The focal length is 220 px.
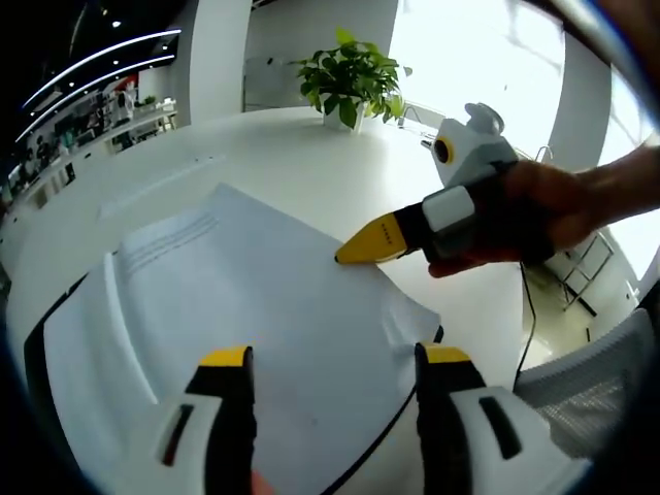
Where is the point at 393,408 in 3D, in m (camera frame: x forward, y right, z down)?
(0.107, 0.038, 0.103)

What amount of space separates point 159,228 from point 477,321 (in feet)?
1.170

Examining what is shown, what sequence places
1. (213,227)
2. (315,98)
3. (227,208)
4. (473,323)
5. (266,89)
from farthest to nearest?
(266,89), (315,98), (227,208), (213,227), (473,323)

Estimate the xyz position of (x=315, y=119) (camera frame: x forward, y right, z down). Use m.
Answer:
(0.776, -0.076, -0.522)

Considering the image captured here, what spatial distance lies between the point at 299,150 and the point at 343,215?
0.260 metres

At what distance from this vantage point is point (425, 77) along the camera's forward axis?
1.529 meters

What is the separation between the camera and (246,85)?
2.477 meters

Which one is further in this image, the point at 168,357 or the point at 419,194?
the point at 419,194

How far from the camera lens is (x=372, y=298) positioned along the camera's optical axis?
163mm

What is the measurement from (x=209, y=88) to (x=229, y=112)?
48.7 centimetres

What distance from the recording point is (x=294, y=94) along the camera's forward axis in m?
2.305

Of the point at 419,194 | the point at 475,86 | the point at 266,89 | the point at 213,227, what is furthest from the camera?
the point at 266,89

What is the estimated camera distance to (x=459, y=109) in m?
1.540

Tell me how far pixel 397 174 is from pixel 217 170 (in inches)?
13.53

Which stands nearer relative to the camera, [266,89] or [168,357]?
[168,357]

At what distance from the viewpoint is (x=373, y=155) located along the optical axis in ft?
1.582

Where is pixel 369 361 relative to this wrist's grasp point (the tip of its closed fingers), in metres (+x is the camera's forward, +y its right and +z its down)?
(0.013, 0.020, 0.017)

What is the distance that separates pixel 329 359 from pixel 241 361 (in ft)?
0.207

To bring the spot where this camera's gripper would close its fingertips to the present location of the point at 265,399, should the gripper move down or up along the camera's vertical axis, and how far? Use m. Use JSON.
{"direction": "down", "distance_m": 0.032}

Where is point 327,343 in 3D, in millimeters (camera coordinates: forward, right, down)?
(136, -4, 65)

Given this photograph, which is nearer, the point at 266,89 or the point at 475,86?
the point at 475,86

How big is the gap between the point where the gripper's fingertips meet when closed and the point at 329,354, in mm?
20

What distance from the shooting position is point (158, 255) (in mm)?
164

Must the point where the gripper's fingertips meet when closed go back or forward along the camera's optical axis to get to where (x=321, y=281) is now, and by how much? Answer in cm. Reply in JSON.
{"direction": "forward", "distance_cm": 6.0}

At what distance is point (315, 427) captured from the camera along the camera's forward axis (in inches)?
3.69

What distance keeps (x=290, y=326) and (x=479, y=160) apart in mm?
190

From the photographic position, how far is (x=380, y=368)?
0.410ft
